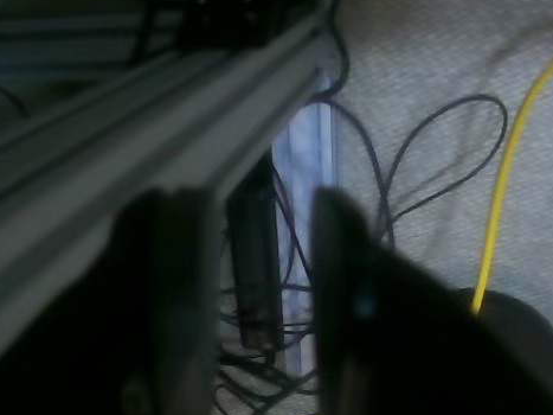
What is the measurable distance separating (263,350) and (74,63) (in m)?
0.384

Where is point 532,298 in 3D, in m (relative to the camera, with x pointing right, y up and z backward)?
(0.277, -0.100, -0.707)

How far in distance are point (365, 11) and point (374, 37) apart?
26 millimetres

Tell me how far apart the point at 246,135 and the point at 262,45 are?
72mm

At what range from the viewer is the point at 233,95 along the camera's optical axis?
35.1 centimetres

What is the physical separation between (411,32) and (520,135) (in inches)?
5.73

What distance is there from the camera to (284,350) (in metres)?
0.752

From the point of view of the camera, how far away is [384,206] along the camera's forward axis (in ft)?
2.314

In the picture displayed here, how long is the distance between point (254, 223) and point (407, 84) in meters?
0.205

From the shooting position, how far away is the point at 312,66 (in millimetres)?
541

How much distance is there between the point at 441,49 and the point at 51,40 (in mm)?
409

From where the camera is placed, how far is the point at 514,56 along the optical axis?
621 millimetres

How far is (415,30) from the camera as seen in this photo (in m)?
0.632

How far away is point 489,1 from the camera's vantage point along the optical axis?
1.996 ft

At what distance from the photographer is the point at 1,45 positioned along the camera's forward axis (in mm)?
733

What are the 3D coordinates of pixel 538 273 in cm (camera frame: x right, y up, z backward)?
(27.8, -7.1, -69.5)

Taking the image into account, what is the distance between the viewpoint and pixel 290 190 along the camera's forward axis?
69.3 cm

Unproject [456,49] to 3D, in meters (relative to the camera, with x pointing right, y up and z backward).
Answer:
(0.168, 0.146, -0.629)
